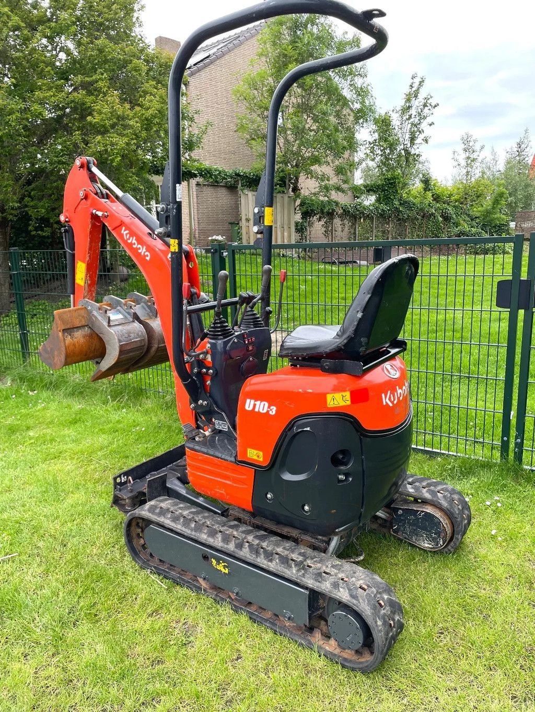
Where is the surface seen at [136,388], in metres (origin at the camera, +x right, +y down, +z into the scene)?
(-1.55, 0.38, 6.67)

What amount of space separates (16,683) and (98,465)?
2312 mm

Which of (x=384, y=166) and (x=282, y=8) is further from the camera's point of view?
(x=384, y=166)

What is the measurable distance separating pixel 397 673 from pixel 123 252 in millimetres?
5277

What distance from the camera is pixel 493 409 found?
4438 millimetres

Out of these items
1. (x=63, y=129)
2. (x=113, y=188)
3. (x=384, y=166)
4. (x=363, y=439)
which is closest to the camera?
(x=363, y=439)

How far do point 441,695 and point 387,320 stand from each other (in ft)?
5.60

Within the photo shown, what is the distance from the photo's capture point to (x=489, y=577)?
3.27 m

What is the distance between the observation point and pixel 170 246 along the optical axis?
300 cm

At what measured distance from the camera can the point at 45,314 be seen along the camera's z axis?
7.26m

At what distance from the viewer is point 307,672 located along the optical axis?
264 cm

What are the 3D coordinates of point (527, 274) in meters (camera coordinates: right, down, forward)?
(1.88, -0.59, 4.05)

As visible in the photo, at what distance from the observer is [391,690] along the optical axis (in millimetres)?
2547

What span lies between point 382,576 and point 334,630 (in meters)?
0.72

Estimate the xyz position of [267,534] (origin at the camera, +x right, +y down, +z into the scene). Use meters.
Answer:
(0.00, 0.98, 3.08)

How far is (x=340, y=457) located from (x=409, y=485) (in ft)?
3.36

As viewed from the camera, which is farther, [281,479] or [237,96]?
[237,96]

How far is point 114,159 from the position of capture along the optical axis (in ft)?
32.6

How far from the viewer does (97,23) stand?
10492 mm

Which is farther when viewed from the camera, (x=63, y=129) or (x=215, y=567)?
(x=63, y=129)

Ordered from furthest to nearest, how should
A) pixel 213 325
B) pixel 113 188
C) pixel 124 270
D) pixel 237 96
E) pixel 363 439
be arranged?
1. pixel 237 96
2. pixel 124 270
3. pixel 113 188
4. pixel 213 325
5. pixel 363 439

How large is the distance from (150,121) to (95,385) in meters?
6.07

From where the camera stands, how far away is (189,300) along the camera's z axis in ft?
11.6
